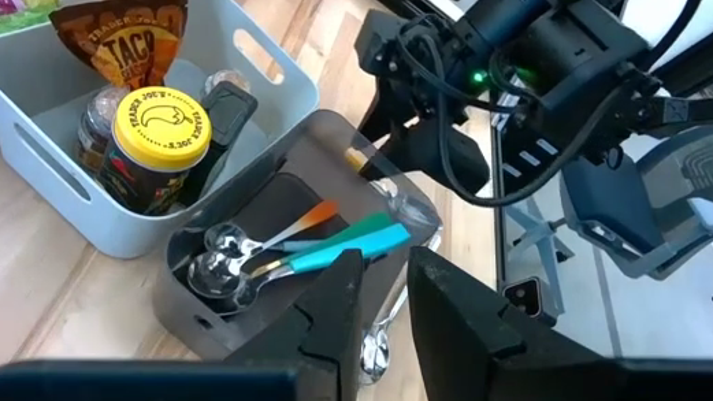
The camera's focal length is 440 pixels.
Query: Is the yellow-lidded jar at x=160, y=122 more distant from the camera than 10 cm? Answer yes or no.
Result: Yes
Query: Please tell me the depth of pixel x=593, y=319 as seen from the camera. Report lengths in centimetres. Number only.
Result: 209.6
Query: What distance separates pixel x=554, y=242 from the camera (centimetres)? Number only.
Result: 206.6
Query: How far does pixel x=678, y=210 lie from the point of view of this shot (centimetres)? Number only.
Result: 164.7
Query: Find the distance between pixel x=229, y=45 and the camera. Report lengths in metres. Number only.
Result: 0.379
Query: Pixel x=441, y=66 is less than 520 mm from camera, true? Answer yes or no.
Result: Yes
